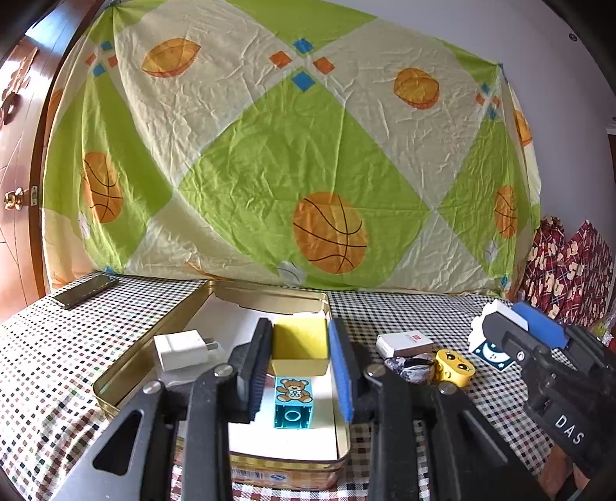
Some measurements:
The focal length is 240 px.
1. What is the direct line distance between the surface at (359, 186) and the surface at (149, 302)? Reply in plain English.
The actual distance between the surface at (359, 186) and the surface at (149, 302) is close to 448 mm.
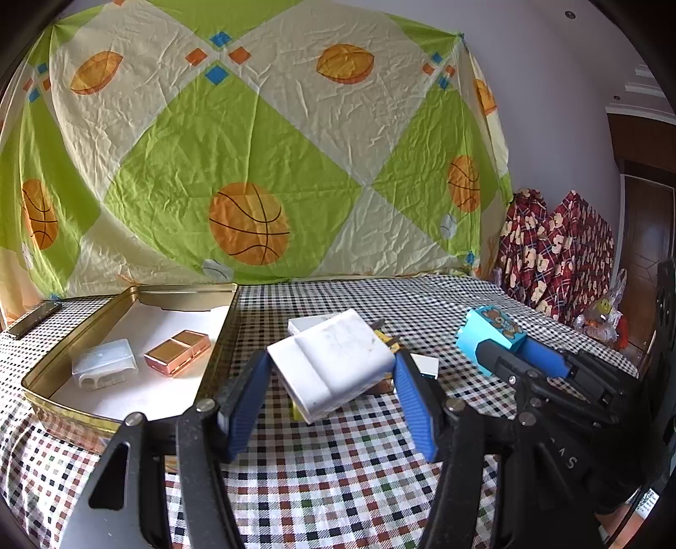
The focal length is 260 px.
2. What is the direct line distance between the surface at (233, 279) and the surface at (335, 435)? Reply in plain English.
The actual distance between the surface at (233, 279) and the surface at (335, 435) is close to 394 mm.
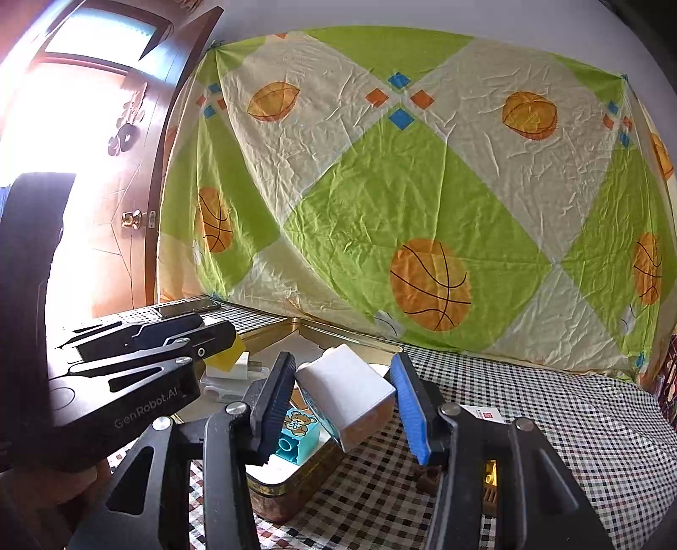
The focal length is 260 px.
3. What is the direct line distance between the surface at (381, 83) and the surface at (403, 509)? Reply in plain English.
The actual distance between the surface at (381, 83) and the surface at (403, 509) is close to 642 mm.
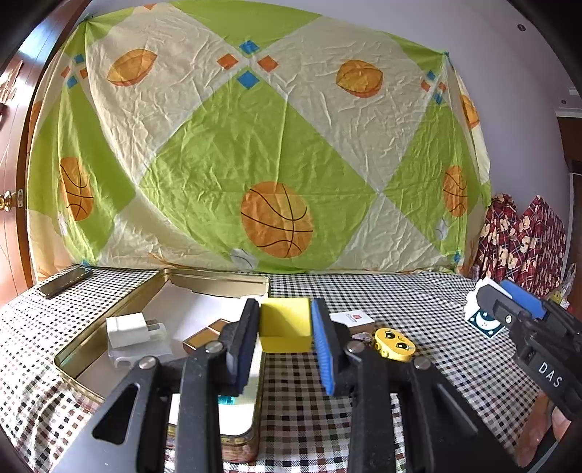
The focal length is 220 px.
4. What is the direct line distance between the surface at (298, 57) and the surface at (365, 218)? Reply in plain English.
The actual distance between the surface at (298, 57) and the surface at (365, 218) is close to 415 mm.
